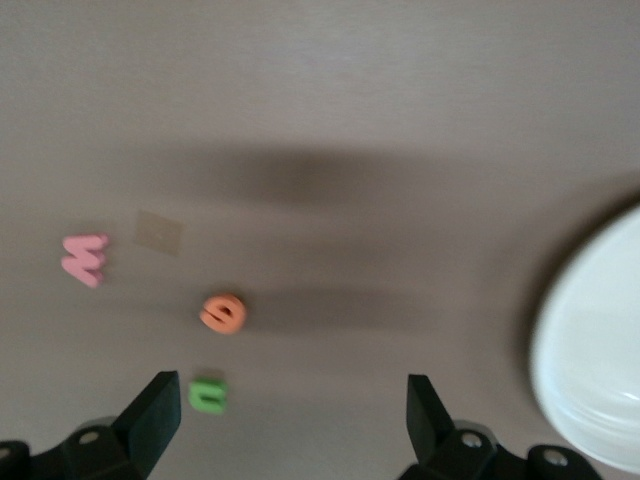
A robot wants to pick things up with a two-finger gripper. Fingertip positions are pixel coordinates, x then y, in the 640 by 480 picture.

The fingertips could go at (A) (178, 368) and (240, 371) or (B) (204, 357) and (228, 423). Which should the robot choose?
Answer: B

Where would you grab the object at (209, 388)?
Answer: [[179, 389], [240, 395]]

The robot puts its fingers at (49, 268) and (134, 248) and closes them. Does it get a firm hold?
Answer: Yes

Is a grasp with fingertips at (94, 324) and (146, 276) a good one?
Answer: No

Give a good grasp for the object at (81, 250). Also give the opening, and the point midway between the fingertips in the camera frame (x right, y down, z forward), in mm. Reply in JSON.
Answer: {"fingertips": [[52, 245], [122, 266]], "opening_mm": 47, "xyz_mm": [-153, 9, 250]}

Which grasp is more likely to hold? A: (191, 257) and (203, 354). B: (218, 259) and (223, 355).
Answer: B

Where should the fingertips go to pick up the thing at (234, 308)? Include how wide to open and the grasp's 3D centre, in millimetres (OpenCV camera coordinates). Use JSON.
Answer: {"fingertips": [[195, 292], [257, 328]], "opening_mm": 47, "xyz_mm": [-64, 46, 256]}

